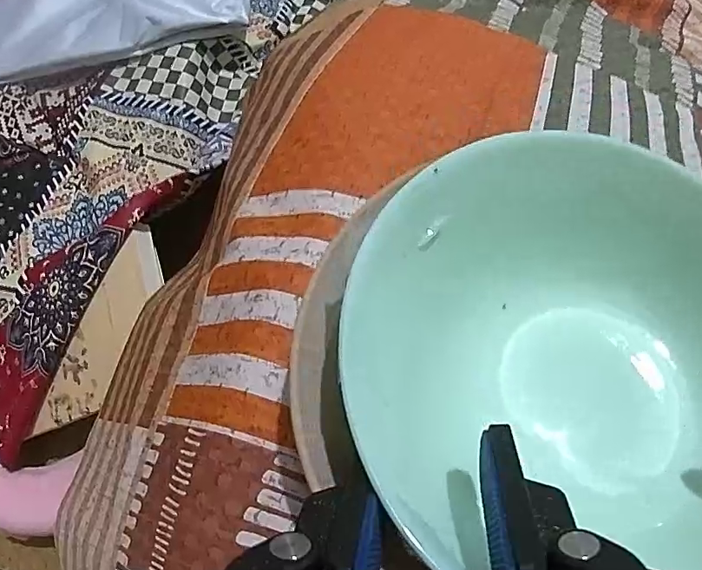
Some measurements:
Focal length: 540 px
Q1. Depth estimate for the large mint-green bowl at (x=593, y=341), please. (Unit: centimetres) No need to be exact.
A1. 16 cm.

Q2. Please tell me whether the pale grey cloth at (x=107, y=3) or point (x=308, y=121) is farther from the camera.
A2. The pale grey cloth at (x=107, y=3).

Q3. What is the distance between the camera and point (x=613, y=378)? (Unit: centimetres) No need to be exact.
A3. 15 cm.

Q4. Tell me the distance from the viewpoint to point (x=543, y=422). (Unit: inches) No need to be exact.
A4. 6 in.

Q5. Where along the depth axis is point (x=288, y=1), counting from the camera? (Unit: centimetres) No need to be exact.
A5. 58 cm.

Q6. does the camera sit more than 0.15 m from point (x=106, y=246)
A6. Yes.

